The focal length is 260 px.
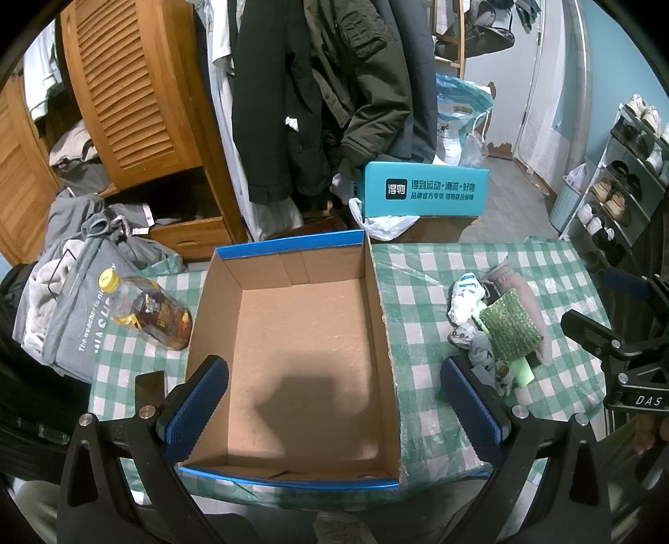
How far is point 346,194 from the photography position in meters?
0.682

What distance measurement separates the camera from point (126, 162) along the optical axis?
0.550 meters

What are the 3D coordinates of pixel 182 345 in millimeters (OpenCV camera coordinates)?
(-258, 109, 376)

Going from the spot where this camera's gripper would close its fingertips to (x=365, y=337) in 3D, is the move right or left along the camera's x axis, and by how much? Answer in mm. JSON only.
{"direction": "right", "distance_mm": 48}

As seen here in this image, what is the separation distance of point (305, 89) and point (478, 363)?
0.627 metres

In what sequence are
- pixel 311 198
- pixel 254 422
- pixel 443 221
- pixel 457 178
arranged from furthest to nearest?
1. pixel 311 198
2. pixel 443 221
3. pixel 457 178
4. pixel 254 422

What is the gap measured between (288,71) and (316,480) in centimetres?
71.2

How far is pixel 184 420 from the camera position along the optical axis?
66 millimetres

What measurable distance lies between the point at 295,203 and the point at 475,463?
910mm

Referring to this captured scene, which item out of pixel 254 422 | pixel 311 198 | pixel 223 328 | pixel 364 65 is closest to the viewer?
pixel 254 422

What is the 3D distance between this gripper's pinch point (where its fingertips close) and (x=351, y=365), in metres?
0.240

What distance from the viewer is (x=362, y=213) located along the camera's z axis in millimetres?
611

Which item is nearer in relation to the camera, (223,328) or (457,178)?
(223,328)

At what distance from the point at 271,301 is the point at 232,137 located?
0.409 meters

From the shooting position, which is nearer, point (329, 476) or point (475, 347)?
point (329, 476)

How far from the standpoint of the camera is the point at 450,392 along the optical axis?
3.67 inches

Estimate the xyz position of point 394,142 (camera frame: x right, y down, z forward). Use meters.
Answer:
(0.149, -0.336, 0.538)

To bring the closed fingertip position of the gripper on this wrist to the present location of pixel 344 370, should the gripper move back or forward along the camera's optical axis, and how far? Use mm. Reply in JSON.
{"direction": "forward", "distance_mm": 219}

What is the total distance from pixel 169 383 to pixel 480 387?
1.489 ft

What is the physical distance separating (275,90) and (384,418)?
0.636 m

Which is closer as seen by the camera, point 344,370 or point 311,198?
point 344,370

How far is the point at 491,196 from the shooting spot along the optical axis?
1193mm

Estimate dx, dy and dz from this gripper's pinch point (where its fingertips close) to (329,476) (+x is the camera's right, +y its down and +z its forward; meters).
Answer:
(-0.003, 0.182, 0.096)

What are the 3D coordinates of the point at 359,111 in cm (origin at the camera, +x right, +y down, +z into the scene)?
(6.0, -38.8, 49.2)

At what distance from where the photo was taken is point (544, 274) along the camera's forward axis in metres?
0.429

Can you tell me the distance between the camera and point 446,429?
0.284 m

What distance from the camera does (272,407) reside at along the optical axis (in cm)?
32.3
